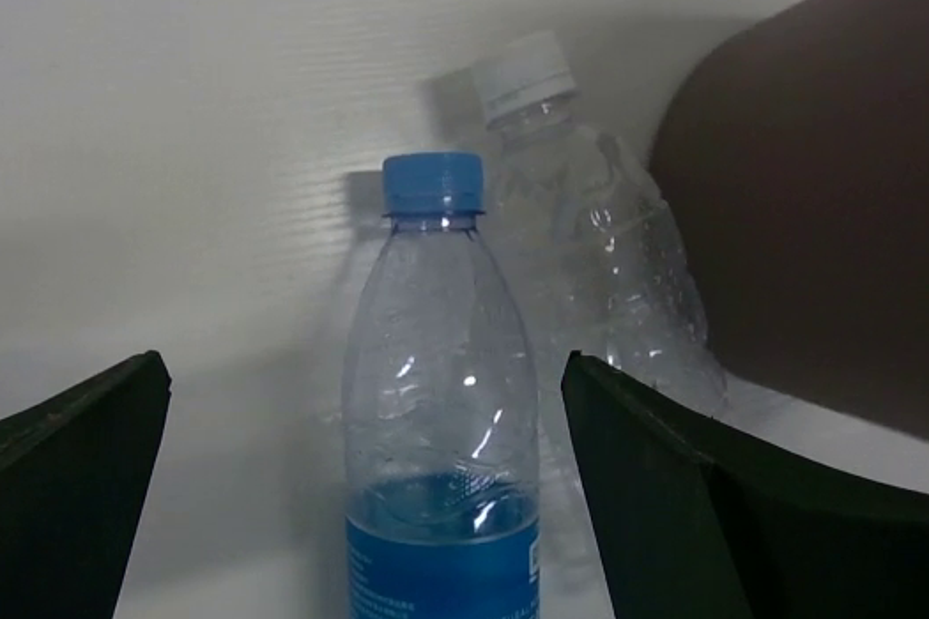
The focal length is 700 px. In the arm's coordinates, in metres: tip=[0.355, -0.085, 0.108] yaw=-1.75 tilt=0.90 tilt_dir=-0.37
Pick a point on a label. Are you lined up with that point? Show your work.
Label: pixel (445, 612)
Going straight down, the gripper lands at: (308, 341)
Offset right in the picture ≈ 0.033 m
Offset up in the picture ≈ -0.076 m
Picture right, in the arm's axes = (cos(yaw), sin(yaw)) = (cos(-1.75), sin(-1.75)) = (-0.178, -0.984)
Picture up, in the arm's axes = (-sin(yaw), cos(yaw)) = (0.984, -0.178)
Move = offset right * picture right + offset up * picture up = 0.033 * (-0.178, -0.984) + (-0.076) * (0.984, -0.178) = (-0.081, -0.019) m
Goal = tip + move = (0.355, -0.085) + (-0.081, -0.019) = (0.274, -0.104) m
Length of the move = sqrt((-0.081)^2 + (-0.019)^2) = 0.083 m
Lined up (within 0.02 m)? 0.083 >= 0.02, so no
